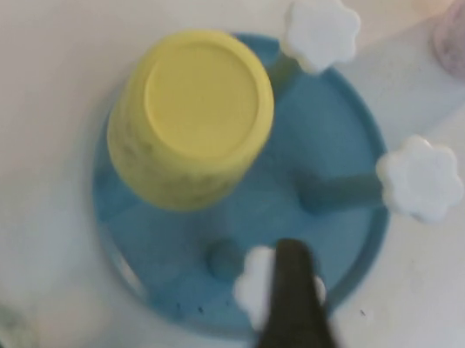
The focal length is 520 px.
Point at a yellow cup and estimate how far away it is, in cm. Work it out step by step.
Position in the image: (189, 125)
Endpoints: (128, 82), (254, 158)
Size in the image = √((254 − 128)² + (158 − 82)²) = 147 px
True size ≈ 5.9 cm
Distance from the camera = focal length × true size / size in the image = 520 × 5.9 / 147 = 20.9 cm
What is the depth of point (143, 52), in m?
0.370
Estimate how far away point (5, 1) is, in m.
0.373
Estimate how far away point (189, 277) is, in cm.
33.9
